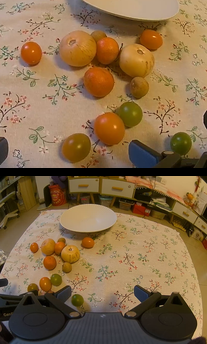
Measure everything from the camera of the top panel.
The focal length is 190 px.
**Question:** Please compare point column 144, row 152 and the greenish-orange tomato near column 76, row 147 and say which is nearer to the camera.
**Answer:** Point column 144, row 152

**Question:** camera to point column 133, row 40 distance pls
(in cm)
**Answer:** 31.5 centimeters

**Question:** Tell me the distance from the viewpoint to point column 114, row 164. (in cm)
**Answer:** 19.6 centimeters

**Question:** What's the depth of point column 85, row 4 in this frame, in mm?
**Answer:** 347 millimeters

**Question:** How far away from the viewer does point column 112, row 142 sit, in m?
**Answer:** 0.197 meters

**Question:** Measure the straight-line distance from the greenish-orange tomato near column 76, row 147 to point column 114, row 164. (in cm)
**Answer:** 5.1 centimeters

